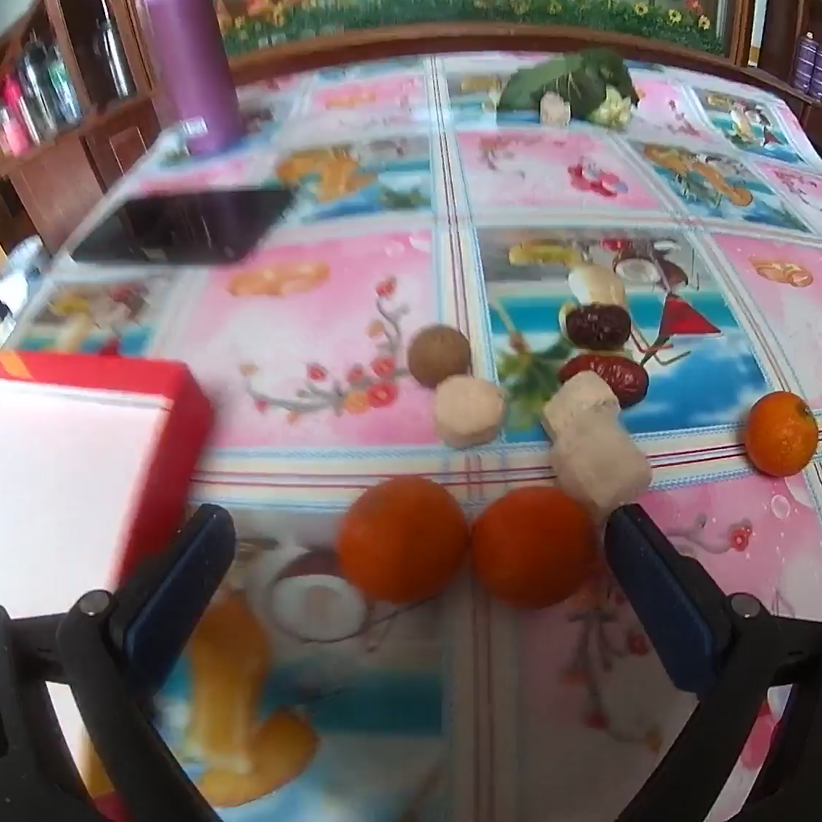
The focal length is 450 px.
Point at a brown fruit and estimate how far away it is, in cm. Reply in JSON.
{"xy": [439, 352], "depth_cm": 15.3}
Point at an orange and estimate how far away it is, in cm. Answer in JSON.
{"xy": [403, 538], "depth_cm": 10.2}
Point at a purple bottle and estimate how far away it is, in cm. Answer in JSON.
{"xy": [189, 47], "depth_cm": 27.4}
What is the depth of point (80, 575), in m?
0.115
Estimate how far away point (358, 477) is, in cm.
14.4
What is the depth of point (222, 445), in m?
0.156
